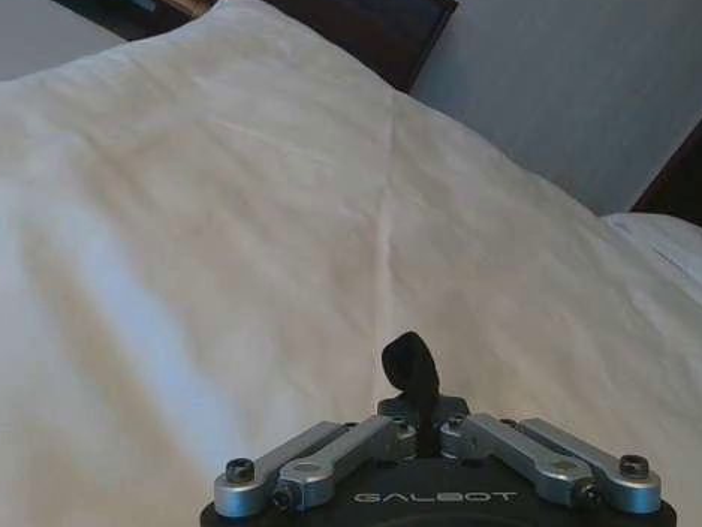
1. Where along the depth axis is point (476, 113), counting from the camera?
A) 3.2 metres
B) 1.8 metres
A
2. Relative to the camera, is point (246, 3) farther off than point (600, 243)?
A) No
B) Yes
B
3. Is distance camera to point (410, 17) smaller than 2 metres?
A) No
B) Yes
A
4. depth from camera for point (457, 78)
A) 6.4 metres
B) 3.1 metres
B
